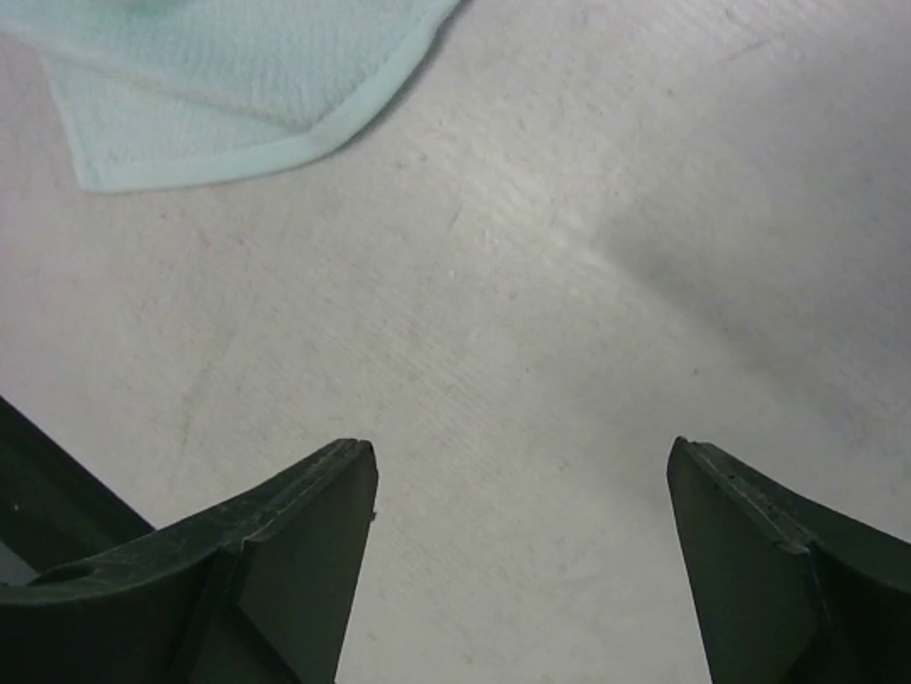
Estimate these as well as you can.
How far apart are the jaw tips and the towel seen at (199, 71)? Use millimeters.
Around 213 mm to the towel seen at (199, 71).

